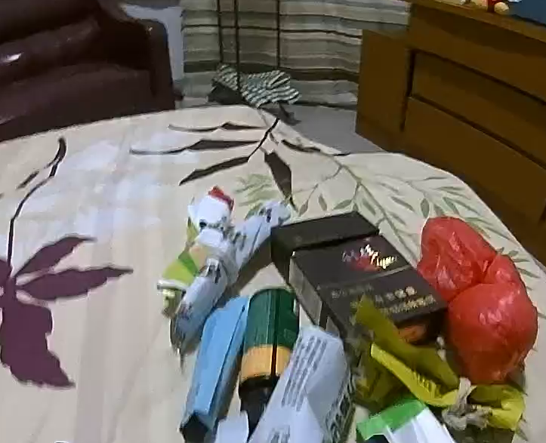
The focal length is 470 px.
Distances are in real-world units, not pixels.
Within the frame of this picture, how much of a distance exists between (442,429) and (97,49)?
2236 mm

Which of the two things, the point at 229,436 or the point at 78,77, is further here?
the point at 78,77

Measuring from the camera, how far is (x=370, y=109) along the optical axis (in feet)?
6.330

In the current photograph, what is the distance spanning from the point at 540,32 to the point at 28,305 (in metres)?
1.352

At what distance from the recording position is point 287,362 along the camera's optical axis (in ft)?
0.565

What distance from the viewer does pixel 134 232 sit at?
0.918 feet

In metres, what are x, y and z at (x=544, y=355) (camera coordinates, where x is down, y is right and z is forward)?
(0.059, 0.142, 0.203)

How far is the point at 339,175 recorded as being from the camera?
35.6 centimetres

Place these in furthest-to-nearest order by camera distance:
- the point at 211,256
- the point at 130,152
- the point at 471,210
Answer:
the point at 130,152
the point at 471,210
the point at 211,256

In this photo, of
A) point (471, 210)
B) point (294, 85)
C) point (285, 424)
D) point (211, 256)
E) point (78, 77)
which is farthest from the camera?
point (294, 85)

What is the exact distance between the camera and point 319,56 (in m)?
2.220

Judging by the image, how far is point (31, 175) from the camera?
1.254 feet

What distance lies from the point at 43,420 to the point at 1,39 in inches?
86.47

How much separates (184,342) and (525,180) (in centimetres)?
140.3

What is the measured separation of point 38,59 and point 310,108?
1.348 m

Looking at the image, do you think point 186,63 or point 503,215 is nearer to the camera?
point 503,215

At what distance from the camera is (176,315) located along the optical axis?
0.196 m

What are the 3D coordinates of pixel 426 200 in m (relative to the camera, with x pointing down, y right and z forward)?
(-0.019, 0.111, 0.326)

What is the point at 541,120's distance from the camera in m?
1.196

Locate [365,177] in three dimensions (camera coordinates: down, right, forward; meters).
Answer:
(-0.036, 0.072, 0.356)

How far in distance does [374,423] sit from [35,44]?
7.249 feet

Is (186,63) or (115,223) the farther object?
(186,63)

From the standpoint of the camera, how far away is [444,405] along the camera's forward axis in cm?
16.0
